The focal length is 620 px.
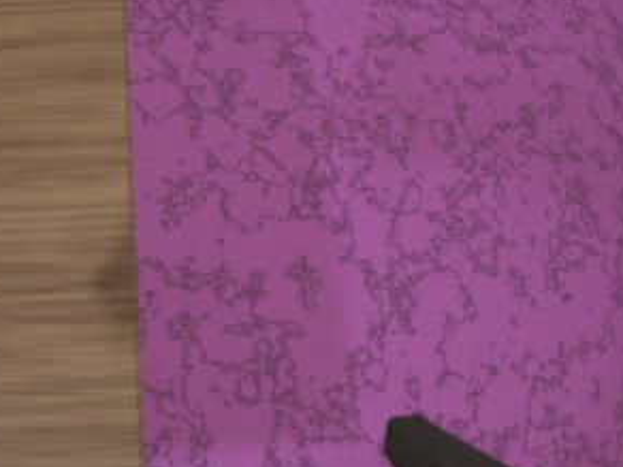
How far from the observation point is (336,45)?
1.37 meters

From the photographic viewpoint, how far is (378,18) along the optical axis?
1.43 meters

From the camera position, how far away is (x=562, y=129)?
4.869 feet

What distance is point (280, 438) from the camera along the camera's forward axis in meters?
1.08

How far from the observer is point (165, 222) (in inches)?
44.86
